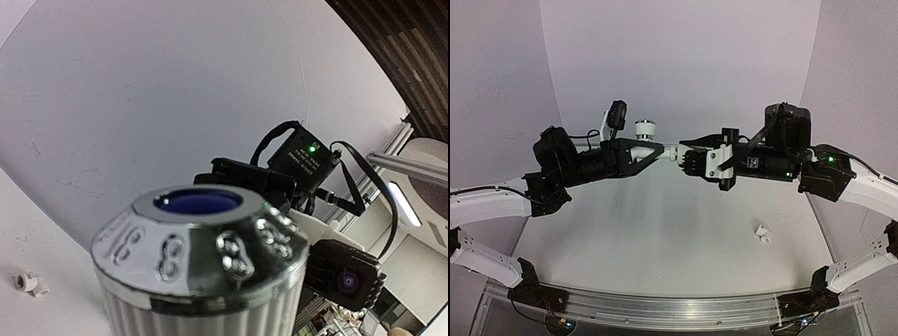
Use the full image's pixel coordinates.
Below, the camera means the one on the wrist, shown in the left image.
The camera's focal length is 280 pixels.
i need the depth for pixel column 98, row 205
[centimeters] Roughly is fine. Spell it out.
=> Sixty-eight centimetres.
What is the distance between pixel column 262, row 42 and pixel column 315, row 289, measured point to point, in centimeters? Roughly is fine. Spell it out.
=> Sixty-three centimetres.
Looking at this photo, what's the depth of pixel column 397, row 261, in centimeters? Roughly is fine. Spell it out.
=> Four hundred sixty-nine centimetres.
